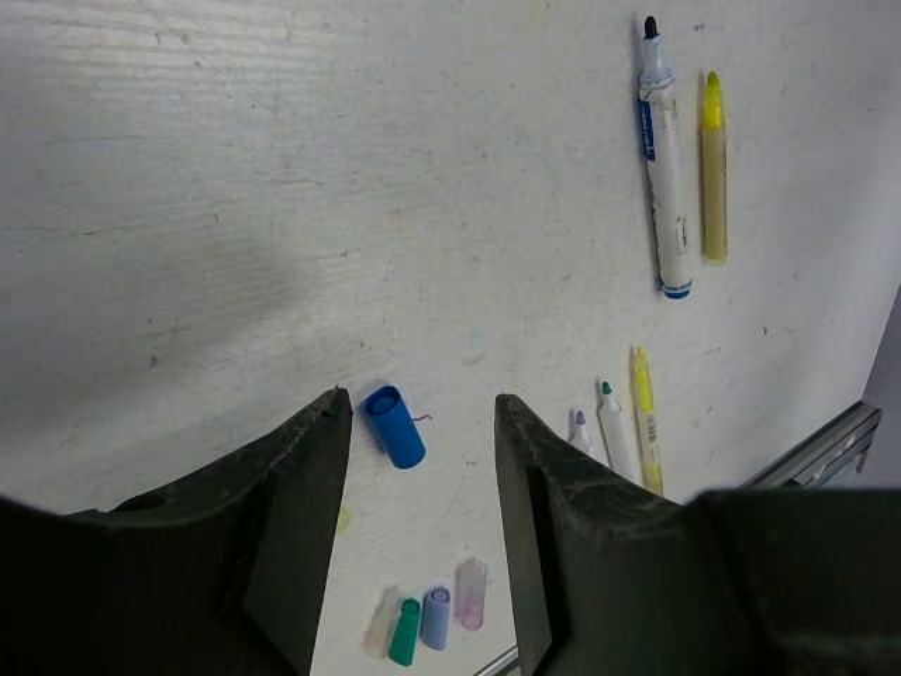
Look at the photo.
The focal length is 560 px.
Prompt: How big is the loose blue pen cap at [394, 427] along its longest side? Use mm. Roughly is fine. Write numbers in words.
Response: Thirty-three millimetres

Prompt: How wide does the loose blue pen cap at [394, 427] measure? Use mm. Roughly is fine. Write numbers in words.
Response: Fifteen millimetres

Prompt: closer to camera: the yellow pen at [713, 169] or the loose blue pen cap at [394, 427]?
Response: The loose blue pen cap

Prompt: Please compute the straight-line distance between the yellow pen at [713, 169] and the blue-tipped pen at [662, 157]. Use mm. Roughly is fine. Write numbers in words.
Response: Fifty-one millimetres

